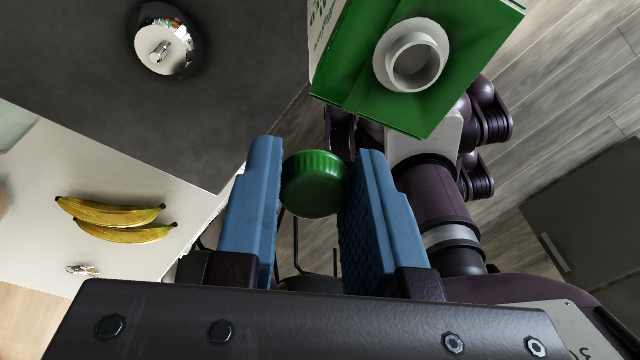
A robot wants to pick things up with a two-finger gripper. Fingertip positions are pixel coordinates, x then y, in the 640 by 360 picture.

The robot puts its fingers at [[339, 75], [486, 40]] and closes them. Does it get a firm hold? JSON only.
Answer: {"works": true}

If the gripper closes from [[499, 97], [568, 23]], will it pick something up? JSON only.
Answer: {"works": false, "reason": "misses"}

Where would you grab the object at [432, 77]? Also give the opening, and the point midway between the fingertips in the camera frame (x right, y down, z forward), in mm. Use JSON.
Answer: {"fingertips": [[365, 88], [461, 23]], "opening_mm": 44, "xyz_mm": [38, -51, 141]}

